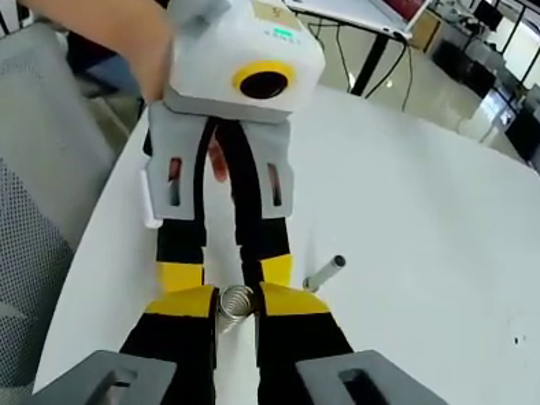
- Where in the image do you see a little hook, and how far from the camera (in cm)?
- Not in view.
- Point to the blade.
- Not in view.
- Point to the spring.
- (239, 306)
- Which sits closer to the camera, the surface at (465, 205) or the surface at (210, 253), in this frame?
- The surface at (210, 253).
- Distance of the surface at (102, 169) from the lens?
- 26.9 centimeters.
